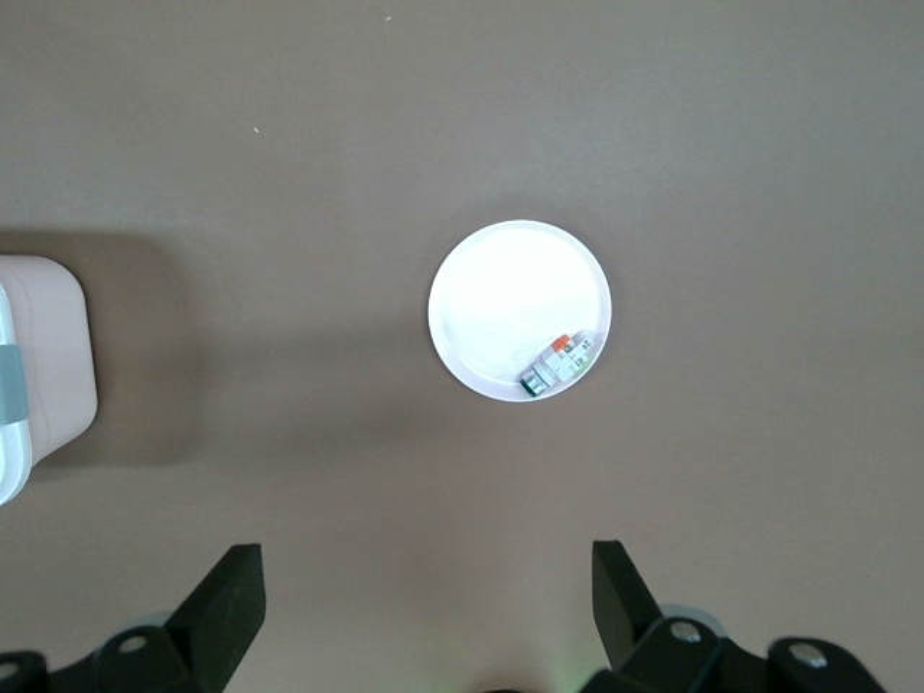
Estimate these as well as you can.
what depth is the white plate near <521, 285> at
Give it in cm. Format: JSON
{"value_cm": 57.4}
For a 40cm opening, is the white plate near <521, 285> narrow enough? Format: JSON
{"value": true}
